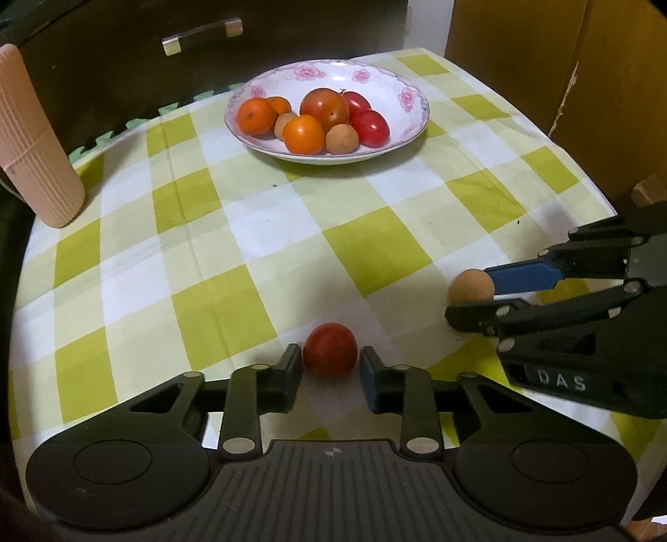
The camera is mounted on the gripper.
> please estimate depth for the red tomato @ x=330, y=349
Somewhere near 14.4 centimetres.
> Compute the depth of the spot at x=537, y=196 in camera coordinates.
Estimated at 23.7 centimetres.
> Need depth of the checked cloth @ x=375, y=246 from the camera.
21.1 centimetres.
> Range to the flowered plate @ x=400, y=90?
I'd estimate 26.9 centimetres.
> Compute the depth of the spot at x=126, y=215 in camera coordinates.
About 22.3 centimetres from the camera.
